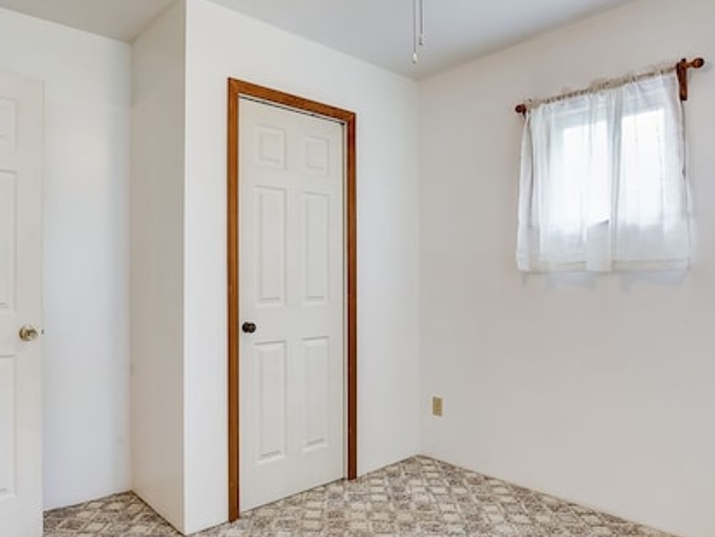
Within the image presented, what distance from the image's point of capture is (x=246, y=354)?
8.74 feet

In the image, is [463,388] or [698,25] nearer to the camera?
[698,25]

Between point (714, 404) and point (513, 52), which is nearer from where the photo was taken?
point (714, 404)

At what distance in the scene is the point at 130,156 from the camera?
2807mm

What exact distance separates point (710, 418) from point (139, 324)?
262 cm

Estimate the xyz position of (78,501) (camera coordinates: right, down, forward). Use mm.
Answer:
(-1384, 1154, 2610)

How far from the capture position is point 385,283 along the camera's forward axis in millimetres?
3358

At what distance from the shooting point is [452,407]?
11.0 ft

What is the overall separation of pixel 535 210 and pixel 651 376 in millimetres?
942

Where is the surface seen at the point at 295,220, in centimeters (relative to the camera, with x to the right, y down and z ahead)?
(-33, -25, 288)

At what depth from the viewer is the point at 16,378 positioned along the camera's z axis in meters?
2.22

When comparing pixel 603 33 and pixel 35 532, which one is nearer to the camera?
pixel 35 532

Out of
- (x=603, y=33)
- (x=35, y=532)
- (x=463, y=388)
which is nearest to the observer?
(x=35, y=532)

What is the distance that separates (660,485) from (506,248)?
1.32 m

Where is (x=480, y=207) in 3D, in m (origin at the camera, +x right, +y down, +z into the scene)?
(0.69, -0.35, 3.24)

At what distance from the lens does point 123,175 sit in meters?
2.79

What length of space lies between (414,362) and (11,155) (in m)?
2.48

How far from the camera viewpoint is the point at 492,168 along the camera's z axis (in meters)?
3.19

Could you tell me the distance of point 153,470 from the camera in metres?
2.61

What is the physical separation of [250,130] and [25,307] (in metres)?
1.31

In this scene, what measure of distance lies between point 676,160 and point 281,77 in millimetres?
1836

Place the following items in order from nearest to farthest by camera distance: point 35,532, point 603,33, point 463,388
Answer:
1. point 35,532
2. point 603,33
3. point 463,388

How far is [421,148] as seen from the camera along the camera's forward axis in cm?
356
